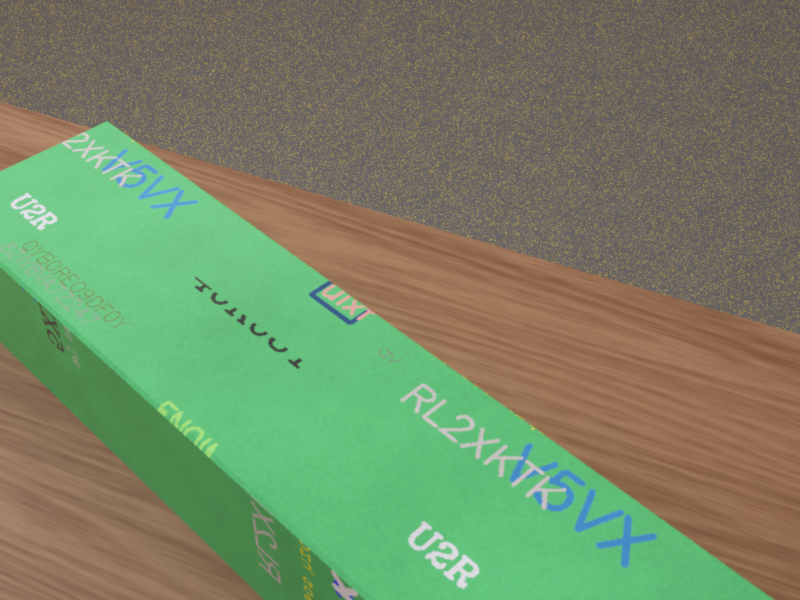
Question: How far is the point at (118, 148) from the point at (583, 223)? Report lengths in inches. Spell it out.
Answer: fifty-four inches

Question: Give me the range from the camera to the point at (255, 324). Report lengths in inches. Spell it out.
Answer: nine inches

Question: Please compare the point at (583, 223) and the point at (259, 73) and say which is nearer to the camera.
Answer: the point at (583, 223)

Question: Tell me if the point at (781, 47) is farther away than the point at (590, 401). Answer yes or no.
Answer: yes

